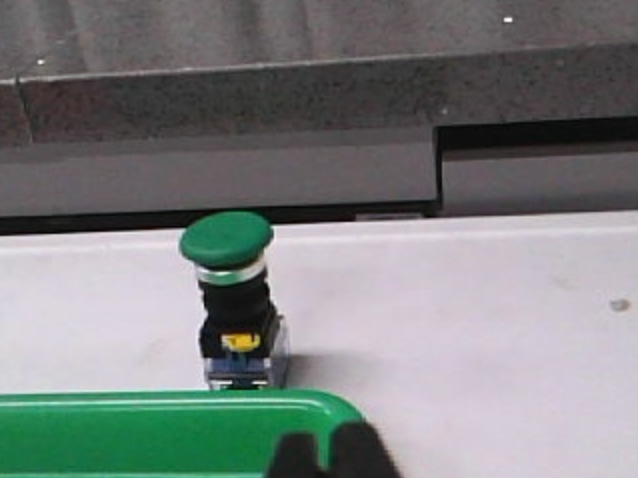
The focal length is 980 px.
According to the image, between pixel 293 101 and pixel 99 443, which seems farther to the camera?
pixel 293 101

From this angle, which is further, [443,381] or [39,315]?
[39,315]

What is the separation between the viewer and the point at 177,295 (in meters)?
0.52

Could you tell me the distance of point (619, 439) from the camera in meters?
0.38

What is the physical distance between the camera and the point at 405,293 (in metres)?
0.49

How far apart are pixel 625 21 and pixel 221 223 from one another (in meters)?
0.25

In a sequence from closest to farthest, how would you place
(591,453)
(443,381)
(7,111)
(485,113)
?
1. (591,453)
2. (443,381)
3. (485,113)
4. (7,111)

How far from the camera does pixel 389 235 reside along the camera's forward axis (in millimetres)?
545

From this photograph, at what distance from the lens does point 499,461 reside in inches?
14.83

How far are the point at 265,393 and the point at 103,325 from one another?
143 millimetres

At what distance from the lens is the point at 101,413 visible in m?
0.39

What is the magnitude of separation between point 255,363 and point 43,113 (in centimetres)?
22.3

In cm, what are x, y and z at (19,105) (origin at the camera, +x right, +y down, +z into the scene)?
(-16.6, -7.4, 54.6)

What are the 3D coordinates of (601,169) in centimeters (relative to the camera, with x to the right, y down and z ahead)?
(15.3, -3.8, 53.6)

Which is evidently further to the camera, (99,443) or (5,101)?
(5,101)

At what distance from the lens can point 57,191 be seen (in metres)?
0.58

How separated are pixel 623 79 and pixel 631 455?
204 mm

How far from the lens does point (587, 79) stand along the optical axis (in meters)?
0.49

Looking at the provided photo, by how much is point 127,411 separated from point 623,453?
191 mm

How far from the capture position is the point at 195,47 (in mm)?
568

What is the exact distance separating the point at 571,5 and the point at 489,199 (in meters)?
0.12

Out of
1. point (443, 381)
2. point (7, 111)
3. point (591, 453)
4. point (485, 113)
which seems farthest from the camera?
point (7, 111)

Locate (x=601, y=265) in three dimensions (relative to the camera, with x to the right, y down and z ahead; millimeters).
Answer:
(141, 13, 492)
